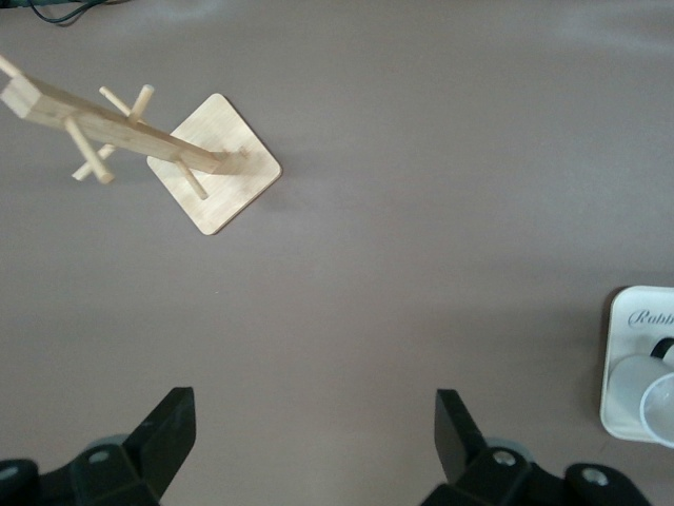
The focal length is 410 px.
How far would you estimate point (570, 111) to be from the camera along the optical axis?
56.7 cm

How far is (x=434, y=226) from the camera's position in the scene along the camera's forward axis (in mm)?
602

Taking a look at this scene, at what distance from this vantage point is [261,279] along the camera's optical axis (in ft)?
2.098

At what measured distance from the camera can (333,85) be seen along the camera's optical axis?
1.988 ft

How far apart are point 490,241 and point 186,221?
46.7 centimetres

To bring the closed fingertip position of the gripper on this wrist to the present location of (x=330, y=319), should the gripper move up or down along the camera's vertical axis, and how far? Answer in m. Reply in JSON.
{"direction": "down", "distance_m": 0.034}

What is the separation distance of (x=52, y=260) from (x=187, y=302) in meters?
0.250

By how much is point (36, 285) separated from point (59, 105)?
19.72 inches

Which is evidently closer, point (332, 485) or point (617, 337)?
point (617, 337)

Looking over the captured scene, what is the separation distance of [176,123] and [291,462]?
0.569 meters

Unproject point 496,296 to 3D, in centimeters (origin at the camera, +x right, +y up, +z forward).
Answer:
(22.9, -5.7, 59.7)

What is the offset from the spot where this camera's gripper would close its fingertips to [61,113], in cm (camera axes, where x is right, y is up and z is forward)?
(-21.5, 17.9, 16.2)

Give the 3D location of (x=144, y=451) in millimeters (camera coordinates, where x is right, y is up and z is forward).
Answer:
(-55, -55, 114)

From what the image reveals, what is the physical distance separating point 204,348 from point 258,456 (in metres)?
0.197

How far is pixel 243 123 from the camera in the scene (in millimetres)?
619

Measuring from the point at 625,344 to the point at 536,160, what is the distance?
290 millimetres

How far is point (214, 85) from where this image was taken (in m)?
0.628

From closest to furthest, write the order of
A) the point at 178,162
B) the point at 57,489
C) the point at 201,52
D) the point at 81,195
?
the point at 57,489 → the point at 178,162 → the point at 201,52 → the point at 81,195

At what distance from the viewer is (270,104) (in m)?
0.619

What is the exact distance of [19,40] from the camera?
66.1cm

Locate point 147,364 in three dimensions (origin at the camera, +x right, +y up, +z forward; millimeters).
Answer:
(-319, -177, 673)

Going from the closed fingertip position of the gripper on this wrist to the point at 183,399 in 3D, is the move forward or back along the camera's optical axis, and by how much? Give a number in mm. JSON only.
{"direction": "back", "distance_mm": 24}

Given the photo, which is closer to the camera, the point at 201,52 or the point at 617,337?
the point at 617,337

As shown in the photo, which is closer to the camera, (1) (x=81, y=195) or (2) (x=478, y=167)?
(2) (x=478, y=167)

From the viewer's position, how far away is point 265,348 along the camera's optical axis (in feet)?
2.119

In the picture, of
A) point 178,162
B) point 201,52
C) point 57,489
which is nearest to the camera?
point 57,489

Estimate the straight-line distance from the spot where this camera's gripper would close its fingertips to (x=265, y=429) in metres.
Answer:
0.547
